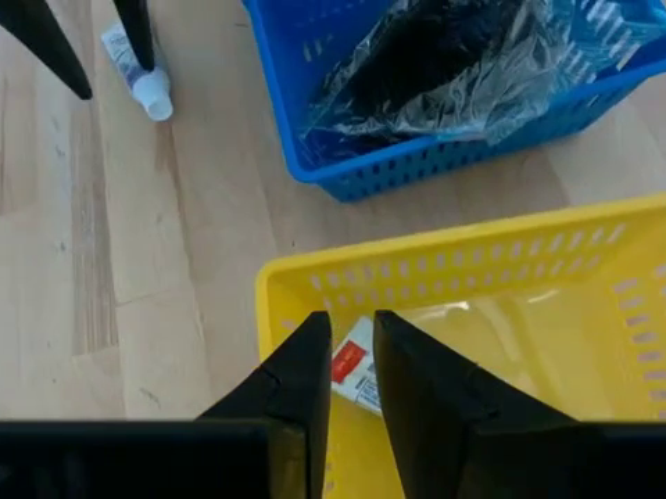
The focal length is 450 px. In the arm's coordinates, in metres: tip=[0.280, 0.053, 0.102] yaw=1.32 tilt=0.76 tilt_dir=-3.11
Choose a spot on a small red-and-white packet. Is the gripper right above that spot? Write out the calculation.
Small red-and-white packet: at (354, 373)
Going straight down, the gripper lands at: (388, 370)
Offset right in the image ≈ -0.013 m
Offset up in the image ≈ -0.002 m
Image right, in the arm's axes = (cos(yaw), sin(yaw)) = (cos(1.32), sin(1.32)) = (0.248, 0.969)
Image up, in the arm's axes = (-sin(yaw), cos(yaw)) = (-0.969, 0.248)
Move = offset right × image right + offset up × image up = -0.013 × (0.248, 0.969) + (-0.002) × (-0.969, 0.248) = (-0.001, -0.013) m
New position = tip + move = (0.280, 0.053) + (-0.001, -0.013) = (0.279, 0.040) m
Length of the move = √((-0.001)² + (-0.013)²) = 0.013 m
Lined up (within 0.02 m)? 0.013 < 0.02, so yes
